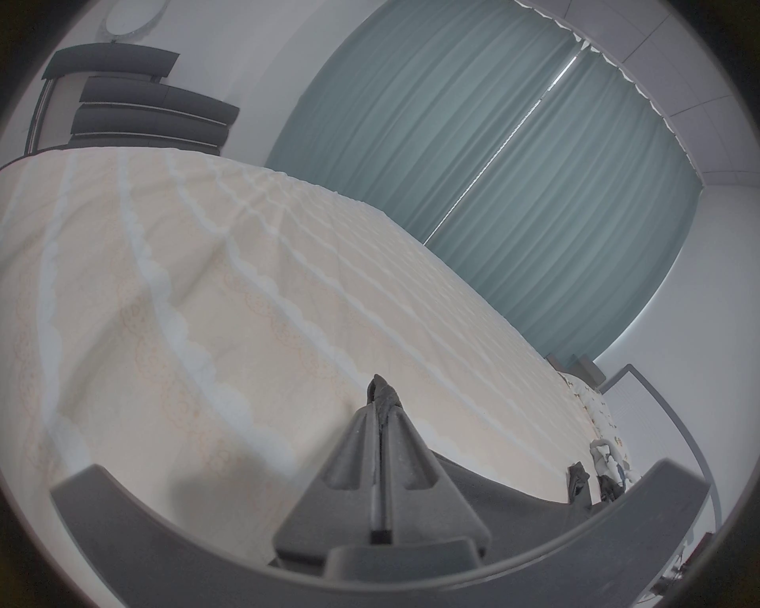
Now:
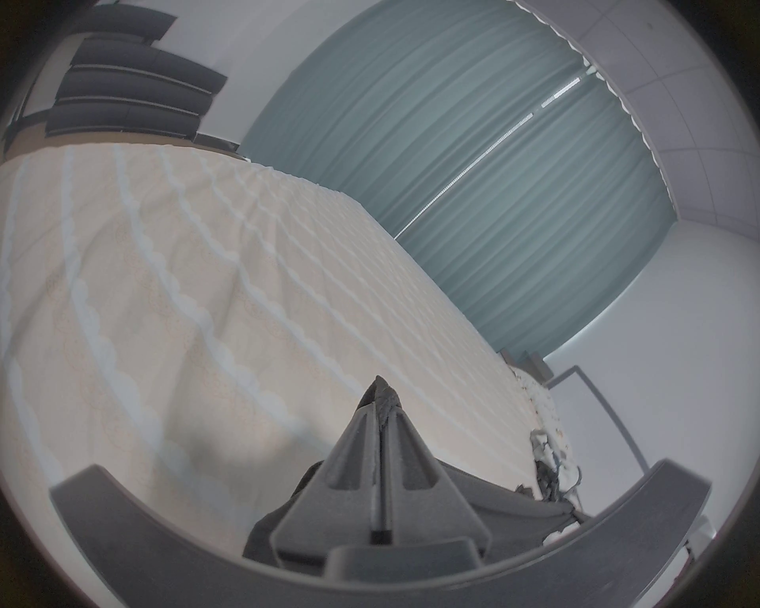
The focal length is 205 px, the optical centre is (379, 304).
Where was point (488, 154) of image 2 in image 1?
[507, 146]
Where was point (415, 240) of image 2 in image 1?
[444, 244]
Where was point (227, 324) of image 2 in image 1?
[193, 293]
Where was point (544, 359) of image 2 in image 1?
[594, 361]
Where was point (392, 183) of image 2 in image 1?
[413, 190]
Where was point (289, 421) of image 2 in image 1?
[253, 434]
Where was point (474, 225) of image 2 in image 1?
[504, 221]
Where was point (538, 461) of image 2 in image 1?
[602, 475]
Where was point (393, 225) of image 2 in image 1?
[420, 232]
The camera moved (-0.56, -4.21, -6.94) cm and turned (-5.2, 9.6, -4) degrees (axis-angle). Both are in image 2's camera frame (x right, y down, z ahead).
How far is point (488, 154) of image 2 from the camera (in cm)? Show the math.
Match in image 1: (507, 146)
Lens distortion: too large to triangulate
Depth ≈ 109.1 cm
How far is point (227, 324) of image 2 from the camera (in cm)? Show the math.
Match in image 1: (193, 293)
Lens distortion: too large to triangulate
Depth ≈ 15.2 cm
